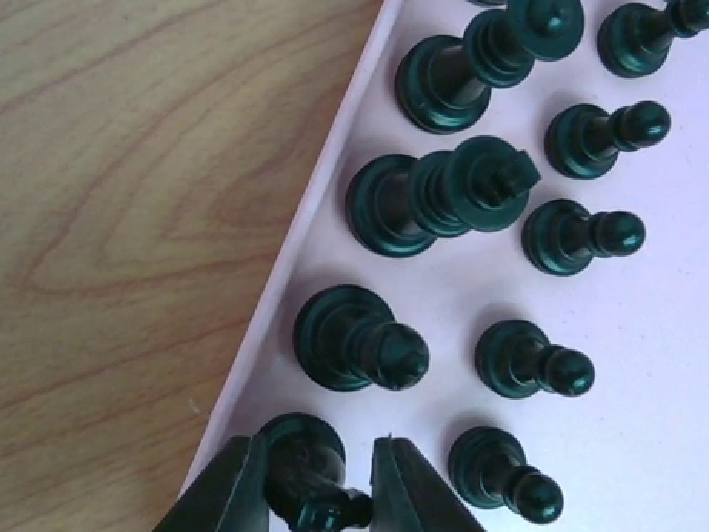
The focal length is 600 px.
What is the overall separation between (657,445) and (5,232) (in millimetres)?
140

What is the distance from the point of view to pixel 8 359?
0.100 meters

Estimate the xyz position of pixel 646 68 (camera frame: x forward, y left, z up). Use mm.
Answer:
(130, -62, 42)

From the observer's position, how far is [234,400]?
0.099m

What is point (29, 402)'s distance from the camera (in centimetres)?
10.1

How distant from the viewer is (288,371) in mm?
111

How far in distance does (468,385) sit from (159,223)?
6.8cm

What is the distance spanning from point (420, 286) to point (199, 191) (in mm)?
46

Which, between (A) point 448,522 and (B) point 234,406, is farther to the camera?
(B) point 234,406

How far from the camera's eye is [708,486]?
0.462ft

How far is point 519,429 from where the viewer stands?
126 mm

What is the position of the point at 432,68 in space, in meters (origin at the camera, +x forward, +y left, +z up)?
(0.110, -0.014, 0.036)

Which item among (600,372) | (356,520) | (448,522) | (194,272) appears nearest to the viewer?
(448,522)

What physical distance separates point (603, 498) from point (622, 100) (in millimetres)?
86

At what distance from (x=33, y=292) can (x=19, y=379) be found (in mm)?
15

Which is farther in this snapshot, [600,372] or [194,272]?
[600,372]

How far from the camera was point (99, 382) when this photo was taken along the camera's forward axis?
0.104 metres

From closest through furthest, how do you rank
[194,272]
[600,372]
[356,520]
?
[356,520] → [194,272] → [600,372]

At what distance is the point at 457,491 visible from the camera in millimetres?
119

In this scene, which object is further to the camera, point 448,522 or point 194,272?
point 194,272

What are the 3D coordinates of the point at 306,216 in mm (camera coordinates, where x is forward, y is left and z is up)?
(101, 8, 8)

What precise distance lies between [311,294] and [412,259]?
0.071 ft

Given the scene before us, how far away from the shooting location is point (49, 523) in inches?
3.99
